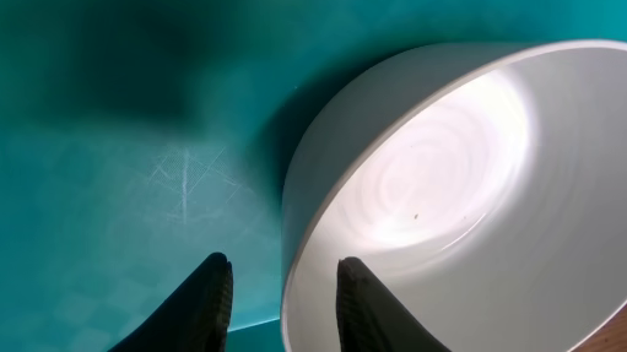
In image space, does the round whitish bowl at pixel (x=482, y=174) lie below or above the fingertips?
above
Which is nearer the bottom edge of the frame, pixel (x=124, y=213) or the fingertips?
the fingertips
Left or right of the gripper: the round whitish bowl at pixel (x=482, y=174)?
right
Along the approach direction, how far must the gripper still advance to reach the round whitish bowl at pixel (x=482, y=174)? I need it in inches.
2.2 inches
